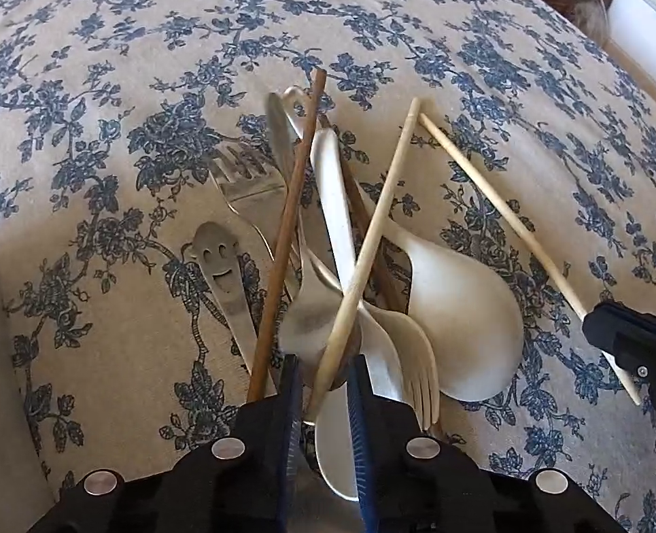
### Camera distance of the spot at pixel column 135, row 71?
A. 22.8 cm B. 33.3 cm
A

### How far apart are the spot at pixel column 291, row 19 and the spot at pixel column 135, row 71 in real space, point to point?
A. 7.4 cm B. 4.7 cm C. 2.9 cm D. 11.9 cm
D

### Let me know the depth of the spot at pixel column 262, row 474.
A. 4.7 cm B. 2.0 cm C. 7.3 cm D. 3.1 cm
C

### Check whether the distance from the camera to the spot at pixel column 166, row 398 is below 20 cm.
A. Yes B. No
A

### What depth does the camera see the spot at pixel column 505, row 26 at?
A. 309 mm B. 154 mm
A

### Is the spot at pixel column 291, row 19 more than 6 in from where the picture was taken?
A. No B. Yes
B

